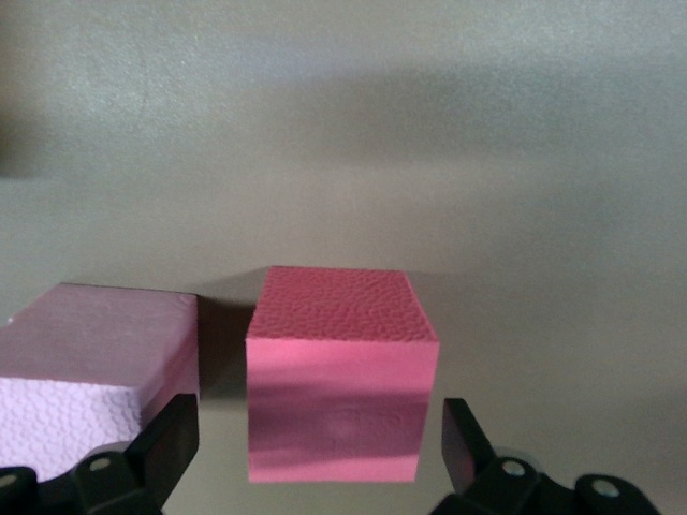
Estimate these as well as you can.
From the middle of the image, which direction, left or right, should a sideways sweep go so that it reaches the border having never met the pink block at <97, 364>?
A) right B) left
A)
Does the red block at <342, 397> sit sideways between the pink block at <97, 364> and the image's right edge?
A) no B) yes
B)
